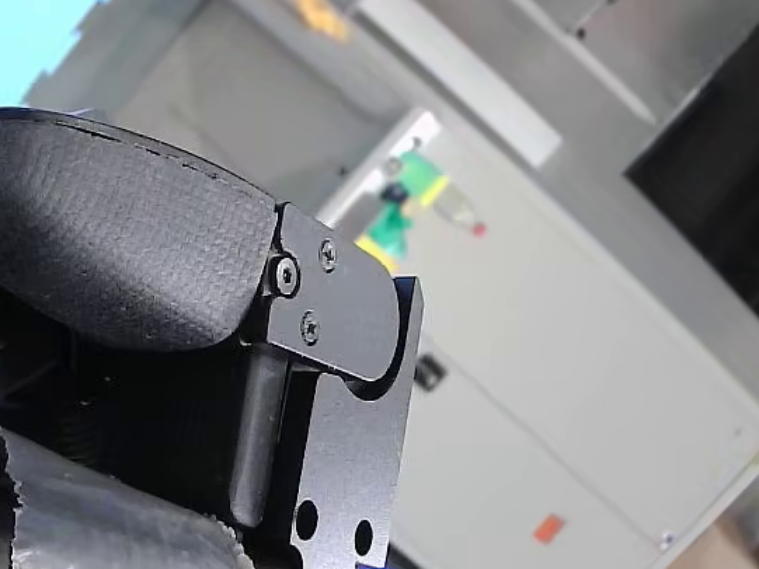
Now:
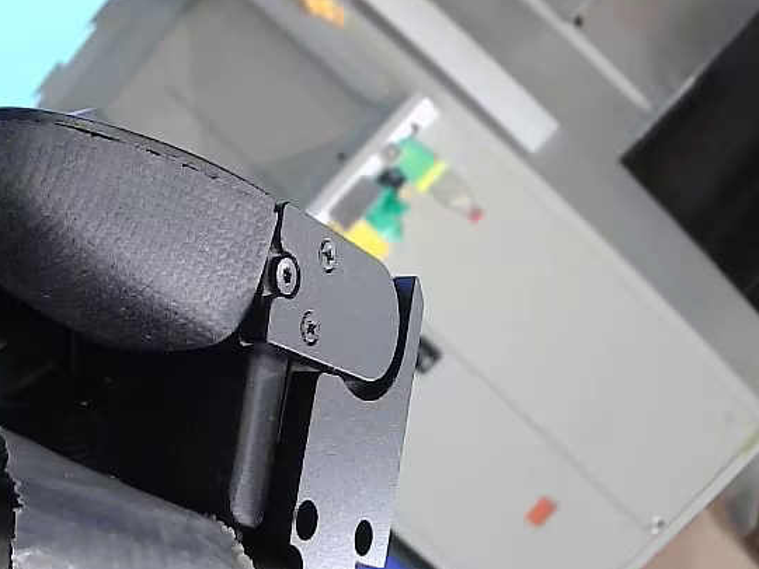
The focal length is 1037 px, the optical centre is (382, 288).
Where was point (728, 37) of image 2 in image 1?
[732, 47]
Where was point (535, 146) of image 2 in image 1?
[538, 160]
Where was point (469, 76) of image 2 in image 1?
[471, 90]
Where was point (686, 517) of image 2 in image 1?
[695, 532]
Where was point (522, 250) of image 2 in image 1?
[527, 265]
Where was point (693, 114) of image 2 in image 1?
[697, 125]
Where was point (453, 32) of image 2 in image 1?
[455, 47]
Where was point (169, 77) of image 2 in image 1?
[169, 94]
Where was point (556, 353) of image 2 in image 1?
[562, 369]
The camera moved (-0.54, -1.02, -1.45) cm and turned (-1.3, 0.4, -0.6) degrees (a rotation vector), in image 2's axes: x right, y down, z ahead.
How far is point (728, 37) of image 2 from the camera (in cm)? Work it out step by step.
Match in image 1: (732, 47)
Lens distortion: too large to triangulate
Depth by eye ≈ 192.4 cm
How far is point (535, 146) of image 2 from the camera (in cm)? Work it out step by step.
Match in image 1: (538, 160)
Lens distortion: small
Without the rotation = (538, 160) rotated by (1.3, -0.4, 0.6) degrees = (533, 138)
Disparity in y = 138 − 146 = -8 px, too small to triangulate
Depth by eye ≈ 192.7 cm
